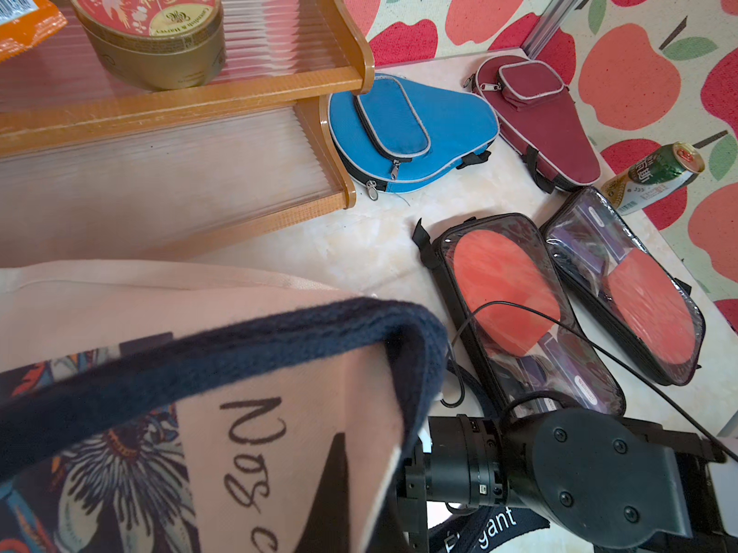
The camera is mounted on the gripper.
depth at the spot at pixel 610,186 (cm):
55.6
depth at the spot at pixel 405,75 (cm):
54.9
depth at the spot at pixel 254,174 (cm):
39.0
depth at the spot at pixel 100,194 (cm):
32.5
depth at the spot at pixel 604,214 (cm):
50.4
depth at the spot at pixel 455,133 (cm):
47.4
